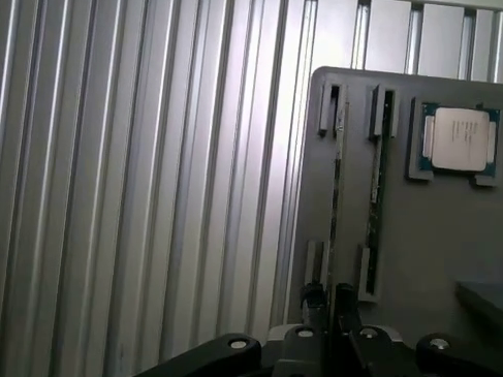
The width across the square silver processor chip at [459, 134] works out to 4.8 centimeters.
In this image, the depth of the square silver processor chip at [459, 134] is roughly 27.4 centimeters.
